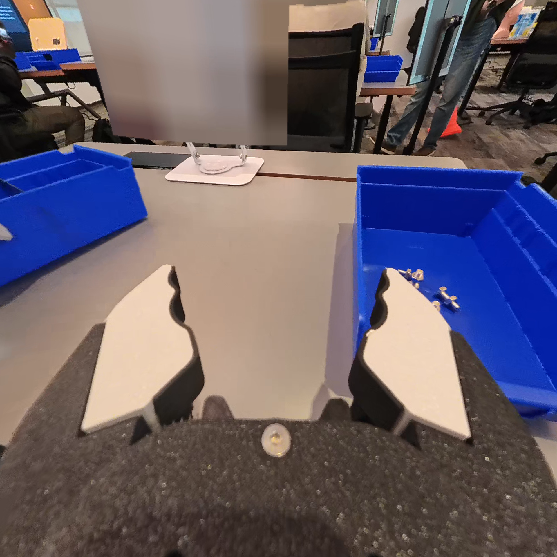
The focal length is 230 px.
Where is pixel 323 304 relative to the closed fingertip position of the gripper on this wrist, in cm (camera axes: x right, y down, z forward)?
(5.9, 4.3, 16.0)

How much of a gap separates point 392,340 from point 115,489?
0.256 feet

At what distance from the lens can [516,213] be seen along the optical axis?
30.2 centimetres

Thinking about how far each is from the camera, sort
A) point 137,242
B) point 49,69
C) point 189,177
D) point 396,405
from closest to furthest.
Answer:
1. point 396,405
2. point 137,242
3. point 189,177
4. point 49,69

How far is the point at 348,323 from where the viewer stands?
0.927 feet

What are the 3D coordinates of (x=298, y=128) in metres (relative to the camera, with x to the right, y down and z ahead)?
(0.102, -0.779, 1.215)

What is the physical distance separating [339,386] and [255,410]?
0.09 m

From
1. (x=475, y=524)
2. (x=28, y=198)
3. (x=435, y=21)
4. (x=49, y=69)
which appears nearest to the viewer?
(x=475, y=524)

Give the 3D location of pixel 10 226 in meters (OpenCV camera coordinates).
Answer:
(-0.348, -0.068, 0.304)

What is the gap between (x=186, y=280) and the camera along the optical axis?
13.56 inches

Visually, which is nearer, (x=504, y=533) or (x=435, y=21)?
(x=504, y=533)

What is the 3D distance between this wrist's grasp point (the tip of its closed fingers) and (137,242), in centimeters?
36.8

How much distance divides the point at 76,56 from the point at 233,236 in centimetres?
270.8

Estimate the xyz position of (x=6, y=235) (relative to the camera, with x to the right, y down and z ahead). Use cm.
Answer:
(-34.5, -5.4, 29.7)

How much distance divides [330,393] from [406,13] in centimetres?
701.4

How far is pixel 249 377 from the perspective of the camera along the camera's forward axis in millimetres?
244

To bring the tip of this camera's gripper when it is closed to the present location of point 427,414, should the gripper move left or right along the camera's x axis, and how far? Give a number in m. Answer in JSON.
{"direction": "right", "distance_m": 0.037}

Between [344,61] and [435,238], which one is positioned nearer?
[435,238]

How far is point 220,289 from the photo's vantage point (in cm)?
33.0

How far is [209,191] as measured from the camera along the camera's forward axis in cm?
53.3

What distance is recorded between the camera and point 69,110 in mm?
2001

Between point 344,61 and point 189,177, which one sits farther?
point 344,61

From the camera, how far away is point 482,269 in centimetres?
33.0

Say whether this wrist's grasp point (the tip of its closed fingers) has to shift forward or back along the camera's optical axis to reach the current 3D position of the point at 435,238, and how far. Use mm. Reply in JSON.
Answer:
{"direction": "forward", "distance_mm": 237}

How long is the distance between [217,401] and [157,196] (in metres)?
0.57

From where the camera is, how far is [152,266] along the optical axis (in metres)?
0.37

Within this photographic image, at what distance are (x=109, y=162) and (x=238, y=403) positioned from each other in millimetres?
478
